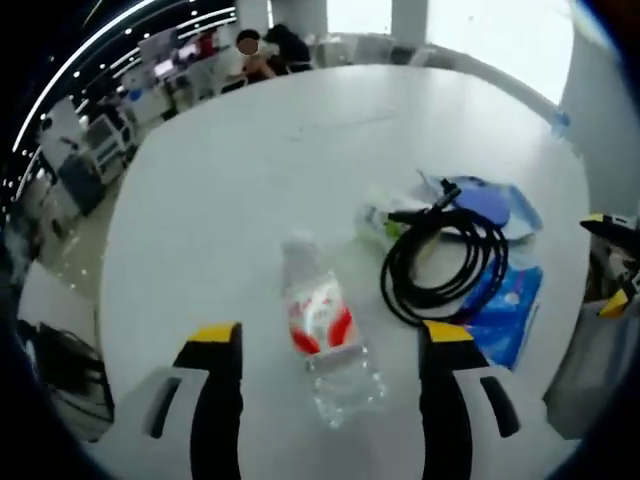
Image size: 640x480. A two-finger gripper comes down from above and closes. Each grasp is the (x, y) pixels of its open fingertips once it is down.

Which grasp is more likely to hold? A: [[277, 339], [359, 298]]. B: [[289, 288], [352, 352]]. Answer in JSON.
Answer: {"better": "A", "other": "too_narrow"}

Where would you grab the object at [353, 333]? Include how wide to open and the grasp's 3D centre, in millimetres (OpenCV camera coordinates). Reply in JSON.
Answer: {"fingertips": [[278, 318], [351, 292]], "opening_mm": 66, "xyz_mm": [-11, 59, 169]}

